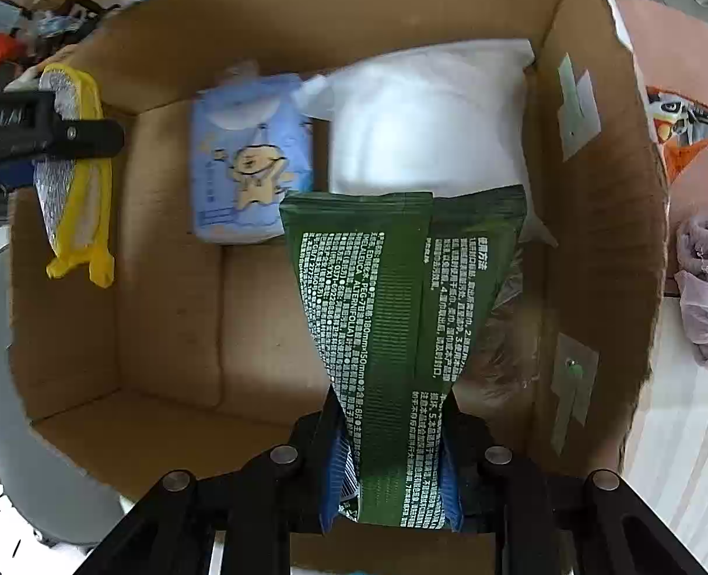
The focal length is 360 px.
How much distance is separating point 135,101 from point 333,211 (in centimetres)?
23.4

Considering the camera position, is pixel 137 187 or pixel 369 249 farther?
pixel 137 187

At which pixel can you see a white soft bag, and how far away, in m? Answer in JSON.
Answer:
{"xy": [427, 115], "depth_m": 0.133}

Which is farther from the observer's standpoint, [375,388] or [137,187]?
[137,187]

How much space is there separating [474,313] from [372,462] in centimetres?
5.3

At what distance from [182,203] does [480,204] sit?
211mm

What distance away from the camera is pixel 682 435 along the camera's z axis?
0.525 ft

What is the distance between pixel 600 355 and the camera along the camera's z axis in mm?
110

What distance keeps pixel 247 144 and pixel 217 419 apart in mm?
177

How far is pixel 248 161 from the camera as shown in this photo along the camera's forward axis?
0.192 metres

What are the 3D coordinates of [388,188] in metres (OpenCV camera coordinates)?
(0.014, -0.041, 0.144)

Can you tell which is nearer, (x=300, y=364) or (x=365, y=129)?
(x=365, y=129)

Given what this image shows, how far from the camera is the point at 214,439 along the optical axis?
198mm

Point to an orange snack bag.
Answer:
[681, 126]

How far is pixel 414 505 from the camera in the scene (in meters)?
0.093

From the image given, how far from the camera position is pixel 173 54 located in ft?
0.560

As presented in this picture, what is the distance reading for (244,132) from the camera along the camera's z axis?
0.189m

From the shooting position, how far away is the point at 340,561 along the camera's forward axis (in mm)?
109

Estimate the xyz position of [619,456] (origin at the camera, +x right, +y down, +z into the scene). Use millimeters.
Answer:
(85, 55, 83)

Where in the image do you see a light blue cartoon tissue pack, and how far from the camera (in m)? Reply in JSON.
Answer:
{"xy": [249, 161], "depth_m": 0.192}
